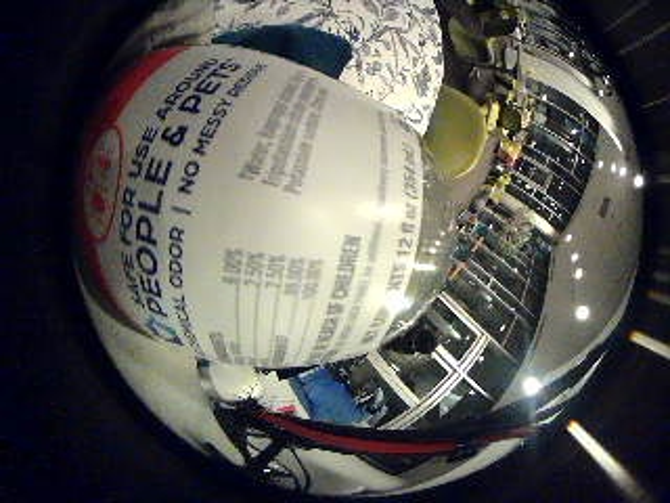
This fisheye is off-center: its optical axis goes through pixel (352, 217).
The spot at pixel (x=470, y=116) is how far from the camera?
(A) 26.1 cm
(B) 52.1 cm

B

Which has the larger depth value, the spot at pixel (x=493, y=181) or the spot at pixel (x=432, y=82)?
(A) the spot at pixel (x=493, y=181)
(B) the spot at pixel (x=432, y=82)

A

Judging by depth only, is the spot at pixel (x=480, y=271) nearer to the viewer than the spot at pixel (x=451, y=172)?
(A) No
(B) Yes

A

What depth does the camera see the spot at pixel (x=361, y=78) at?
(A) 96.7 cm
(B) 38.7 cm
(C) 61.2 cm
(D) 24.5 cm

D

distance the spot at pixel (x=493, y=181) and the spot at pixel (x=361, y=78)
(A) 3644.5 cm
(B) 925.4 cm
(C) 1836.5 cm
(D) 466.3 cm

D

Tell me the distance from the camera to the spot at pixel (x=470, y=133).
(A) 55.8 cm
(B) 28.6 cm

A

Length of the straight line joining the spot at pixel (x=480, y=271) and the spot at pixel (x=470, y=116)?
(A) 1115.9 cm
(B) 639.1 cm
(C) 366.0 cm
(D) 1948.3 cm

C

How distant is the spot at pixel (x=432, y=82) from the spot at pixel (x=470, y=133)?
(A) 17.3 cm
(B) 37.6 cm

B

